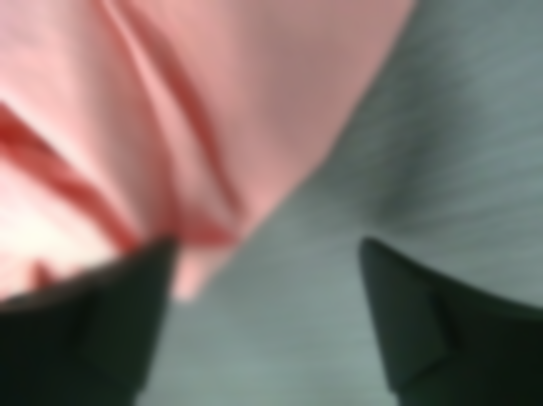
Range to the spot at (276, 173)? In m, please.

0.160 m

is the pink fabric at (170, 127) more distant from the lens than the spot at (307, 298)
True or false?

False

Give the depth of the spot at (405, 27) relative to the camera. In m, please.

0.118 m

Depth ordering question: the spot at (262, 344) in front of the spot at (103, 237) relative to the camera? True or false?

False

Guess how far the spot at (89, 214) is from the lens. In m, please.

0.163 m

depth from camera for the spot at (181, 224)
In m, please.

0.165 m

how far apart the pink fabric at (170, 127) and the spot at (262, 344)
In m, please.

0.159 m

